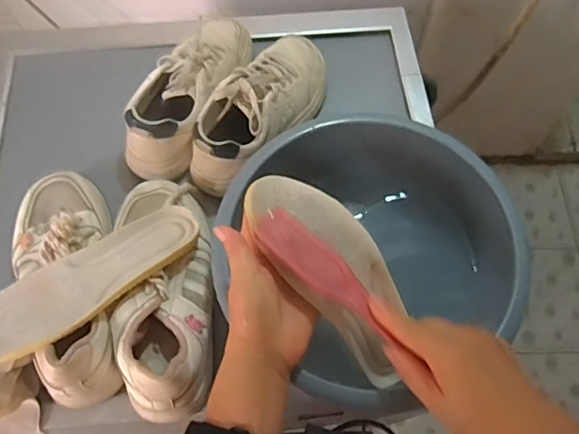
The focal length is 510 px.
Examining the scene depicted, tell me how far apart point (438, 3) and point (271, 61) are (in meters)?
0.62

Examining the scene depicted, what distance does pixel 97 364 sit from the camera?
0.48m

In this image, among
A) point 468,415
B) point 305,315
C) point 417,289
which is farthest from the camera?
point 417,289

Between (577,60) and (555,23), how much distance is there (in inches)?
4.64

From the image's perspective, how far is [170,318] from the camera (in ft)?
1.64

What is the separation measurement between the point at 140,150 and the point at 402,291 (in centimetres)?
36.2

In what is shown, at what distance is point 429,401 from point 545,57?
1165 mm

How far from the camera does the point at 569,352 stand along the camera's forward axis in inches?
55.23

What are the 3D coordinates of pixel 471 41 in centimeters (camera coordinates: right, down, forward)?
(40.1, -38.5, 111.8)

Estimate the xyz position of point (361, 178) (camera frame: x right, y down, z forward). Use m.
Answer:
(0.088, -0.046, 0.619)

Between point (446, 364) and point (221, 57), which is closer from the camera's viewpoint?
point (446, 364)

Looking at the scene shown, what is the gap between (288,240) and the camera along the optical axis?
0.43 meters

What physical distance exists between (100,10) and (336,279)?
92.5cm

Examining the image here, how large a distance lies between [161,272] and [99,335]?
8.2 centimetres

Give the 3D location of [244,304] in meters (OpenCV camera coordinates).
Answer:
(-0.035, 0.069, 0.401)

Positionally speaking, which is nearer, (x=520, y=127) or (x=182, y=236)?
(x=182, y=236)

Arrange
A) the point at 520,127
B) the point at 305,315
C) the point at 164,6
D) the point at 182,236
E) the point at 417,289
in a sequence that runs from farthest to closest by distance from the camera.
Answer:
1. the point at 520,127
2. the point at 164,6
3. the point at 417,289
4. the point at 182,236
5. the point at 305,315

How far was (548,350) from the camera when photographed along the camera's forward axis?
1.41 m

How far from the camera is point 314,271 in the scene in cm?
42.3

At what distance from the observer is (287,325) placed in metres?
0.42

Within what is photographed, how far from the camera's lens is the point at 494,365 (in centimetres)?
37.0

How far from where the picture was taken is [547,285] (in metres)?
1.45

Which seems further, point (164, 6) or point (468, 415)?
point (164, 6)
